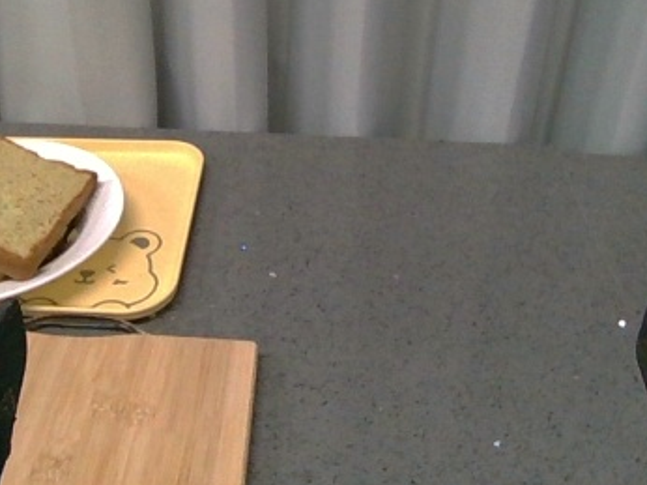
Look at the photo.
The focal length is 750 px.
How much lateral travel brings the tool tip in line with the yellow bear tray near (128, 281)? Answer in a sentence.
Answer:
The lateral move that lines the hand up with the yellow bear tray is 10.0 centimeters to the left.
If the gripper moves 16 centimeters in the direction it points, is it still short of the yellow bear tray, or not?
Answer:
Yes.
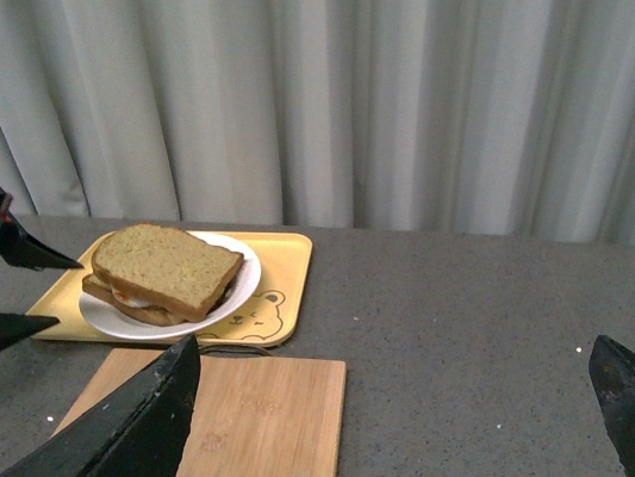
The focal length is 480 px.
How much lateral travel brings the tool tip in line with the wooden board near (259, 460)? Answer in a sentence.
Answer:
The lateral move that lines the hand up with the wooden board near (259, 460) is 7.7 centimeters to the left.
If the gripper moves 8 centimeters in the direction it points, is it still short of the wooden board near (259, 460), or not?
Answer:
Yes.
